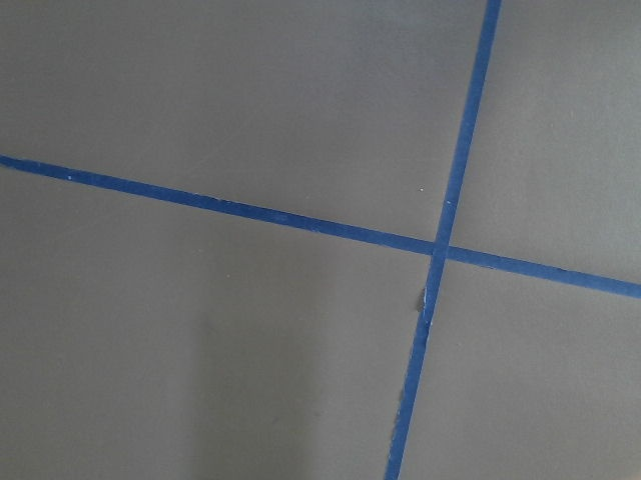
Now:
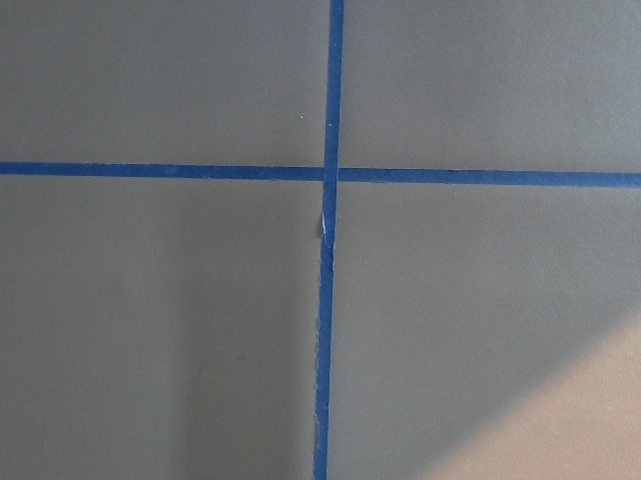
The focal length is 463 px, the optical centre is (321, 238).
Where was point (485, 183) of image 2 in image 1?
[591, 287]
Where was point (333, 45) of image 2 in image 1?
[465, 125]
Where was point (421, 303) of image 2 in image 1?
[507, 393]
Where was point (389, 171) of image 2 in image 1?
[498, 258]
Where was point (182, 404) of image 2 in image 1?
[251, 450]
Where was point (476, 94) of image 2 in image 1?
[597, 199]
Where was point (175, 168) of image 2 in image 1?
[286, 216]
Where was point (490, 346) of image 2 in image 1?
[567, 447]
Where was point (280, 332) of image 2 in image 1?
[362, 397]
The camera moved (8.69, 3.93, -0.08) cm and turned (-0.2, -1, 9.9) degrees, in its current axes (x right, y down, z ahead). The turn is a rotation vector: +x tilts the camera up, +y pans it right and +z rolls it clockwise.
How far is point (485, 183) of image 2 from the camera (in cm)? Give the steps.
In image 1: (591, 287)
Lens distortion: small
With the camera's turn undone = (591, 287) rotated by (0.2, 1, -9.9) degrees = (606, 238)
Parallax in x = 606 - 485 = 121 px
Pixels from centre = 606 - 321 = 285 px
Depth = (focal length * move right - pixels from centre * move ahead) / parallax = (463 * 8.69 - 285 * (-0.08)) / 121 = (4023.47 - (-22.8)) / 121 = 4046.27 / 121 = 33.4 cm
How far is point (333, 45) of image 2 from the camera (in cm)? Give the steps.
In image 1: (465, 125)
Lens distortion: small
With the camera's turn undone = (465, 125) rotated by (0.2, 1, -9.9) degrees = (452, 99)
Parallax in x = 452 - 333 = 119 px
Pixels from centre = 452 - 321 = 131 px
Depth = (focal length * move right - pixels from centre * move ahead) / parallax = (463 * 8.69 - 131 * (-0.08)) / 119 = (4023.47 - (-10.48)) / 119 = 4033.95 / 119 = 33.9 cm
